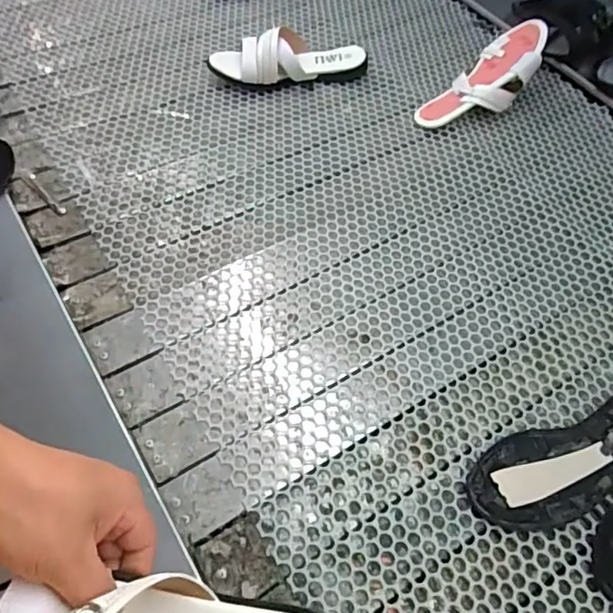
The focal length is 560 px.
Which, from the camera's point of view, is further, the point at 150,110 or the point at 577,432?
the point at 150,110

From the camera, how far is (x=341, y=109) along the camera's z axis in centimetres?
86.9

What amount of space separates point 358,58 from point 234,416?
0.614m

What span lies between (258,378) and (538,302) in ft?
1.140

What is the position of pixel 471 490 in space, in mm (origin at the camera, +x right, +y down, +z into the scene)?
(160, 179, 551)

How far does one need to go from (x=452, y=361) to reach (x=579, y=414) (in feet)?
0.464

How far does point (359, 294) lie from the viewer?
667 mm

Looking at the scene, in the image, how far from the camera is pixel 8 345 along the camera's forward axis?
1.963ft

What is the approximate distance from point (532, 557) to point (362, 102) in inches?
26.01

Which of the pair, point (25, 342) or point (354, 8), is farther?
point (354, 8)

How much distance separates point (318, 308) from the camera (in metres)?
0.656

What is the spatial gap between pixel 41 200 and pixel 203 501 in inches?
17.40

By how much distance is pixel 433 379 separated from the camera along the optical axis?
0.615m

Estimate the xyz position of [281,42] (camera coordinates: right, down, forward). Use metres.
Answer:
(-0.039, -0.403, 0.857)

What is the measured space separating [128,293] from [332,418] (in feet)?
0.905

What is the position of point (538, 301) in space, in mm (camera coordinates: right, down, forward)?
(279, -7, 679)

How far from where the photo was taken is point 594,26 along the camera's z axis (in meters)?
0.908

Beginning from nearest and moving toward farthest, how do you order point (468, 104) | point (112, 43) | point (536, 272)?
point (536, 272), point (468, 104), point (112, 43)

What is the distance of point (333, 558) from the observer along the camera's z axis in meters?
0.510

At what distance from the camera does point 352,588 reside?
0.498 meters

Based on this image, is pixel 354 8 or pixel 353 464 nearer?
pixel 353 464

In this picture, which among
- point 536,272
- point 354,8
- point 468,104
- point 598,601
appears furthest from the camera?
point 354,8

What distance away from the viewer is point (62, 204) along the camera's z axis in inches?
28.33
